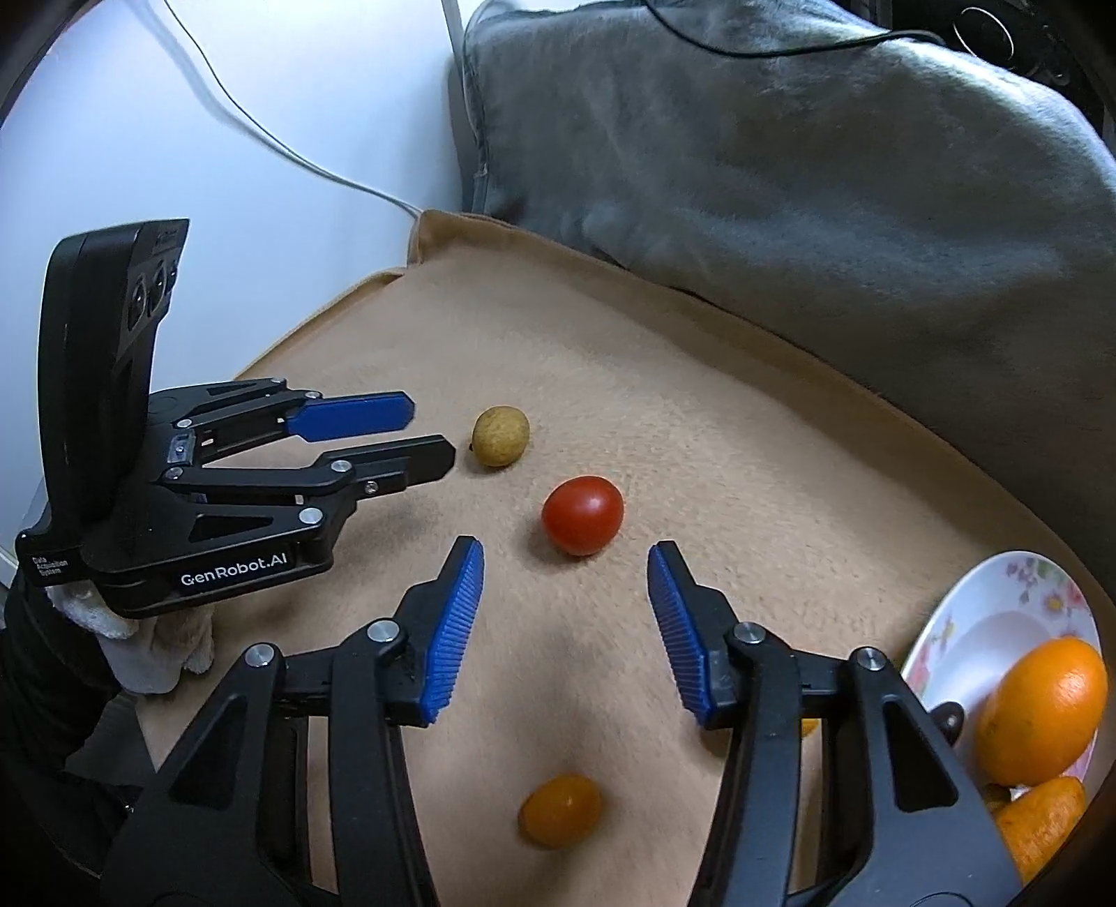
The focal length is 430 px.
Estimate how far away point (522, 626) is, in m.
0.159
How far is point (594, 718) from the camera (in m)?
0.134
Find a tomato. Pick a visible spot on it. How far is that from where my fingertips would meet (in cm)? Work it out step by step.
Where the fingertips would meet: pixel (564, 559), depth: about 12.9 cm
Tomato: pixel (583, 511), depth: about 16.0 cm
Forward = object depth - fingertip depth = 16.0 - 12.9 = 3.1 cm
Right of the fingertips: about 0.7 cm
Down from the fingertips: about -1.0 cm
Straight-line distance = sqrt(forward^2 + right^2 + down^2) = sqrt(3.1^2 + 0.7^2 + (-1.0)^2) = 3.3 cm
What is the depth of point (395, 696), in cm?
6.1
